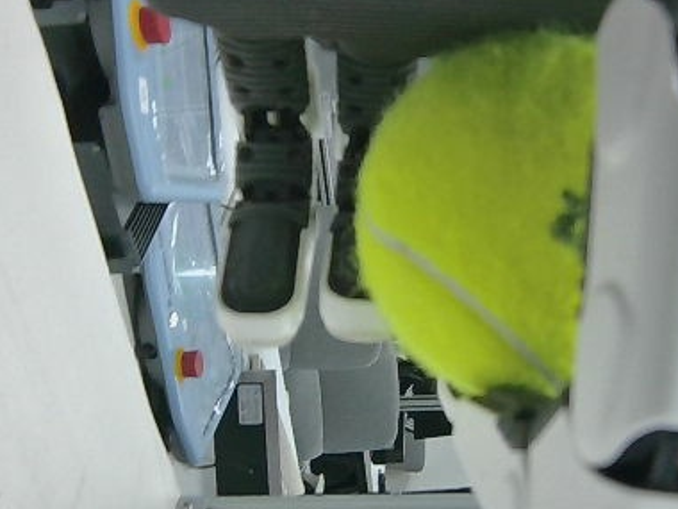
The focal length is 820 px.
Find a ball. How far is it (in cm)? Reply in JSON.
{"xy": [473, 193], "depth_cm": 11.2}
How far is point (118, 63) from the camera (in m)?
0.568
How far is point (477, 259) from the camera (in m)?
0.112
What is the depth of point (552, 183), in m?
0.109
